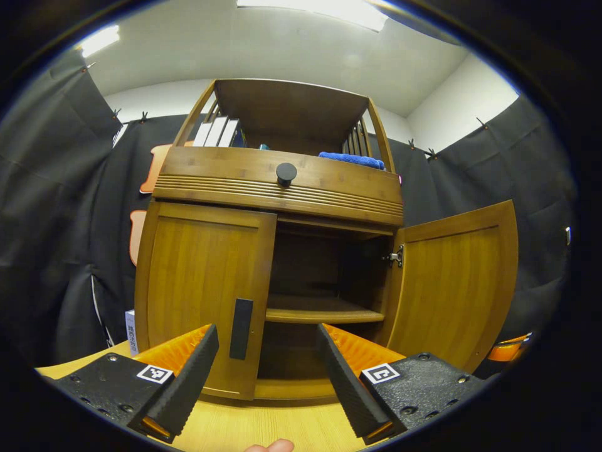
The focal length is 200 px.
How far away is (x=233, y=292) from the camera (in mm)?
343

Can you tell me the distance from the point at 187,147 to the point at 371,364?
0.53 metres

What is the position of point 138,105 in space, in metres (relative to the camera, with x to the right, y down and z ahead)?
(-1.604, -1.484, 1.184)

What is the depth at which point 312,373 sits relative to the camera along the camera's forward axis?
47.4 centimetres

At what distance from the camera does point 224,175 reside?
38.1 centimetres

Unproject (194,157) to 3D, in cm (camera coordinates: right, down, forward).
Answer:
(-23.5, -17.8, 38.1)

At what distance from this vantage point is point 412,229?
1.225ft

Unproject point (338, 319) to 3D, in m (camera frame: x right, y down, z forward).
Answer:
(0.088, 0.226, 0.384)

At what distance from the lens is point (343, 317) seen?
39.5 cm

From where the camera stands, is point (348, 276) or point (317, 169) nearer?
point (317, 169)

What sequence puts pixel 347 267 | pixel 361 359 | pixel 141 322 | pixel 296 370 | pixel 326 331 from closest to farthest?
pixel 361 359 → pixel 326 331 → pixel 141 322 → pixel 296 370 → pixel 347 267

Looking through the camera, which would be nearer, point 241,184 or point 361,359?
point 361,359

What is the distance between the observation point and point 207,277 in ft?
1.11

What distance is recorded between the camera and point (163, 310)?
0.991ft

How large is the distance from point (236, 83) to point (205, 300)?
813mm

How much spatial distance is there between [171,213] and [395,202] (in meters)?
0.49

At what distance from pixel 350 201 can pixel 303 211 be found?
107mm

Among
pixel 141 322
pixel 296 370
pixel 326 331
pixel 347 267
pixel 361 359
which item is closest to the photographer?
pixel 361 359

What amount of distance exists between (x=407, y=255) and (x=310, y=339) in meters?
0.56

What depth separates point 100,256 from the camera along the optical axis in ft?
1.96

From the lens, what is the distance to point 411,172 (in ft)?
3.27

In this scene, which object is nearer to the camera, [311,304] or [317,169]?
[317,169]

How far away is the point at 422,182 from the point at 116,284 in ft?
5.86
